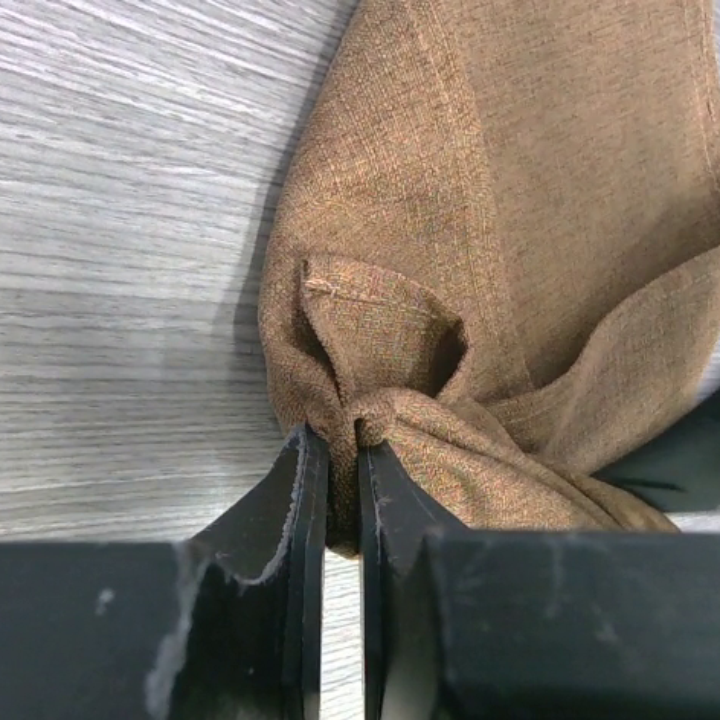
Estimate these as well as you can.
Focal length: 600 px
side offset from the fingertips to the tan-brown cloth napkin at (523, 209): 0.063 m to the right
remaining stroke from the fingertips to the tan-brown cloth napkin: 0.093 m
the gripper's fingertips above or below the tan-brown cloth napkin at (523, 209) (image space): below
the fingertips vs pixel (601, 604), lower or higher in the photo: higher
